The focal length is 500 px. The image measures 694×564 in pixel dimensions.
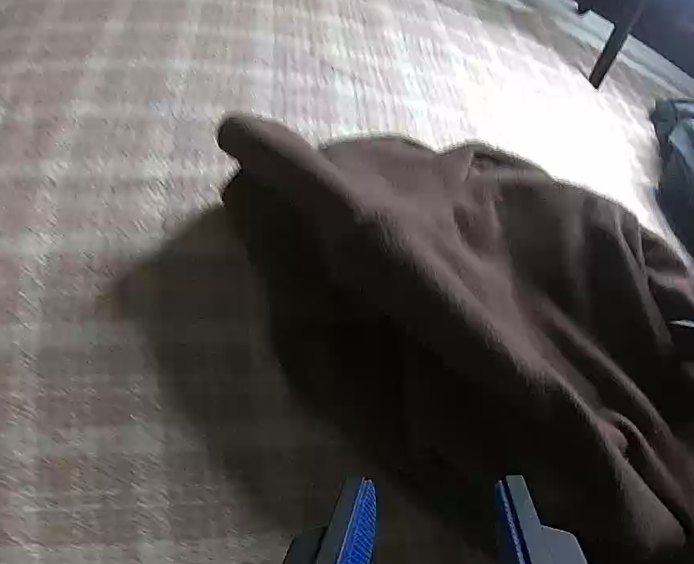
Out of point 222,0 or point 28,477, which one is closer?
point 28,477

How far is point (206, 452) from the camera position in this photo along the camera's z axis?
148mm

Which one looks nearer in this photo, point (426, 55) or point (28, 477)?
point (28, 477)

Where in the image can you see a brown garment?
(484,296)

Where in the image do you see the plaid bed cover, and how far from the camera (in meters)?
(41, 216), 0.170 meters

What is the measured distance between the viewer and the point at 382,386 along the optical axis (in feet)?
0.591

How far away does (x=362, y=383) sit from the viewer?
0.586 ft

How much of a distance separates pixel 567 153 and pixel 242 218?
22.8cm

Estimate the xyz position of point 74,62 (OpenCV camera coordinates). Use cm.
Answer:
(-14.5, -11.7, 21.0)

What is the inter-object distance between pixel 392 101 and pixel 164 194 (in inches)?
5.43

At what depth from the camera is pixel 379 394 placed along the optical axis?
0.584 feet

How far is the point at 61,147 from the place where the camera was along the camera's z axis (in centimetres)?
18.6

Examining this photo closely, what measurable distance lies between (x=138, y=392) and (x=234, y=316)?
0.044m

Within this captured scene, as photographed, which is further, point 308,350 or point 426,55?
point 426,55

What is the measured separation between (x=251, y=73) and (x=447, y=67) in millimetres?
137

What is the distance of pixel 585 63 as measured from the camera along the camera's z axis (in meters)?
0.410

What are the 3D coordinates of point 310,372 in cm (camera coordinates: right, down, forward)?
(-1.3, 3.2, 17.5)

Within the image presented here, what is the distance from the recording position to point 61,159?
184mm

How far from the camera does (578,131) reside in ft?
1.085
